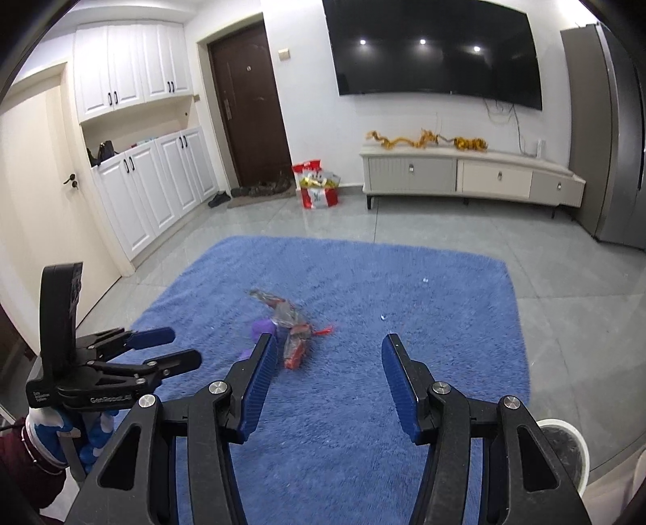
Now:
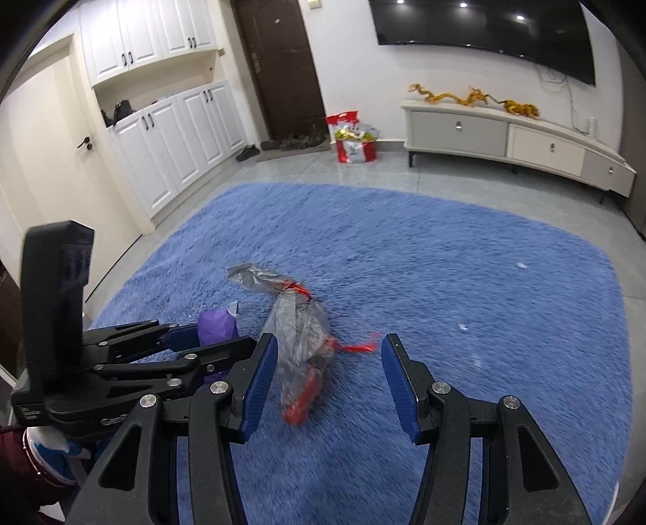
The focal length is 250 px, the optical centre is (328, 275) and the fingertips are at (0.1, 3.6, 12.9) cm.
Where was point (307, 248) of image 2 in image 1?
[286, 282]
